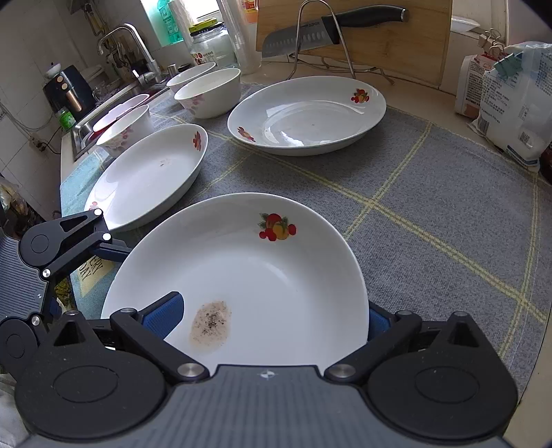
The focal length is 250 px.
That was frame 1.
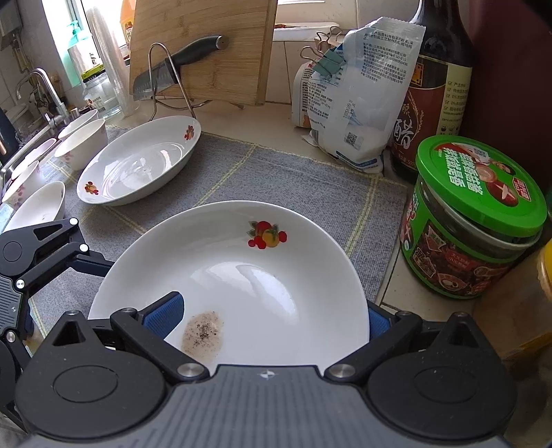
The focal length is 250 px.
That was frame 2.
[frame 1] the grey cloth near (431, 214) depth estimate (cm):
17.3
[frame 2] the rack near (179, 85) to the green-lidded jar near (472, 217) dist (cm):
38.6
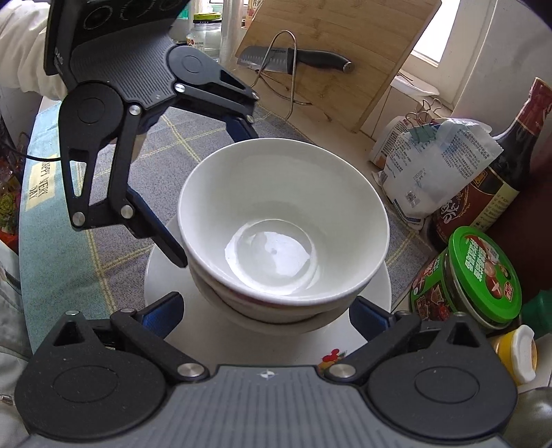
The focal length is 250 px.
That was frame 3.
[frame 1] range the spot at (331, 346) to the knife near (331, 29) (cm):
37.1
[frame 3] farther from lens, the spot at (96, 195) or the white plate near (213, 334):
spot at (96, 195)
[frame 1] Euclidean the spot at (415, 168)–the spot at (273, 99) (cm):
20.9
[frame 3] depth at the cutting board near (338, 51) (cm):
28.7
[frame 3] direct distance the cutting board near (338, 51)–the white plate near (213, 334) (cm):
38.1
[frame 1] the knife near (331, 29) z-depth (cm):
25.8
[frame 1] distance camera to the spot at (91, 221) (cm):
18.3
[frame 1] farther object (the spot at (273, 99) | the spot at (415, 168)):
spot at (273, 99)
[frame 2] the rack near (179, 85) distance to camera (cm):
31.8
